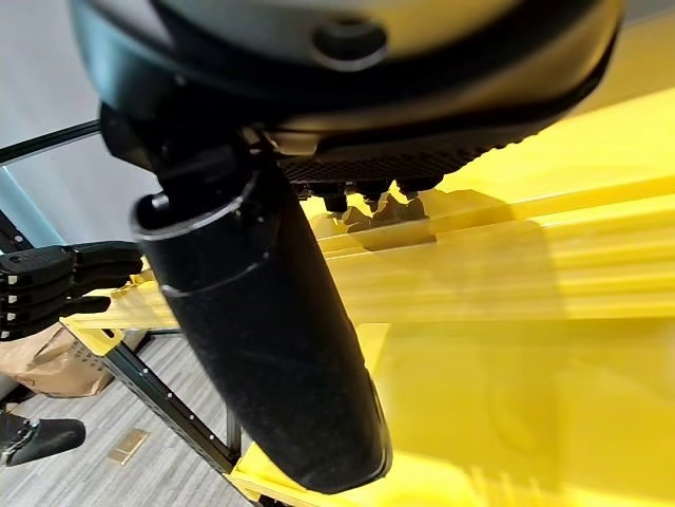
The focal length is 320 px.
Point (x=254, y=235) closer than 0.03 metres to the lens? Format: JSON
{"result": false}

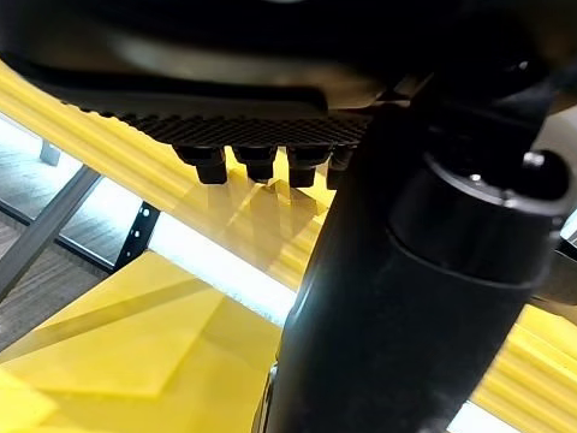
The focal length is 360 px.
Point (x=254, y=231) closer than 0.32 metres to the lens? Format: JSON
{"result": true}

